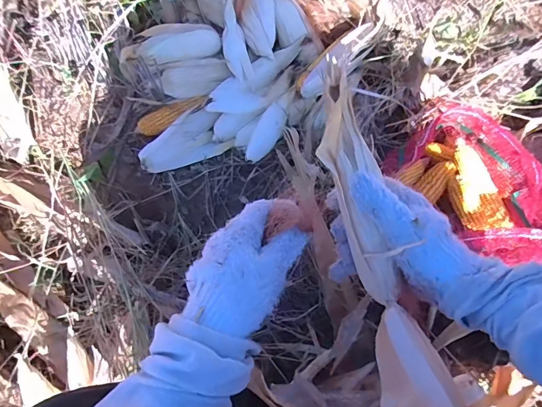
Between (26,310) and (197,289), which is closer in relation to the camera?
(197,289)

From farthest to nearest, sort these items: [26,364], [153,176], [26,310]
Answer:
[153,176], [26,310], [26,364]

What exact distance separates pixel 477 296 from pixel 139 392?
0.902 ft

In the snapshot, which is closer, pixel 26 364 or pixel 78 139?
pixel 26 364

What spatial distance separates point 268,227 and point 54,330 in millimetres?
524

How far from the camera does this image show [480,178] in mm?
743

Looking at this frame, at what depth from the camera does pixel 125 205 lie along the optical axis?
2.604 ft

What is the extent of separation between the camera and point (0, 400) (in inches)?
25.25

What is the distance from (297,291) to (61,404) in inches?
17.95

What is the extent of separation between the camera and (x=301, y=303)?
2.408 ft

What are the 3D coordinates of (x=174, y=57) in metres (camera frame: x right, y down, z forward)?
(-0.184, -0.277, 0.776)

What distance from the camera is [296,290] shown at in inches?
28.98

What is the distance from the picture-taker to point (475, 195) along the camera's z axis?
2.397 feet

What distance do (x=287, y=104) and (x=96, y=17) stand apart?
442 millimetres

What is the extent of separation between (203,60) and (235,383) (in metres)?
0.653

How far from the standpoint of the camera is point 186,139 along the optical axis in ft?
2.614

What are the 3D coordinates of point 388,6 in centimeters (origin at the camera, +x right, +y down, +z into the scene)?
(24.5, -41.1, 85.0)

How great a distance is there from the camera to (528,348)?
31.3 centimetres

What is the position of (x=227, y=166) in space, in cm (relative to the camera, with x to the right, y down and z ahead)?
(-8.4, -7.2, 79.0)

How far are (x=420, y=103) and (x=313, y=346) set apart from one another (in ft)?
1.669

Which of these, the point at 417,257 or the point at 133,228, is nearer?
the point at 417,257

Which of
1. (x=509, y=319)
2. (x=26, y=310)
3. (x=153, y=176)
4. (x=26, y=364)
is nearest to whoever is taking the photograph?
(x=509, y=319)

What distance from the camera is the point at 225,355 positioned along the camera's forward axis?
0.303 meters
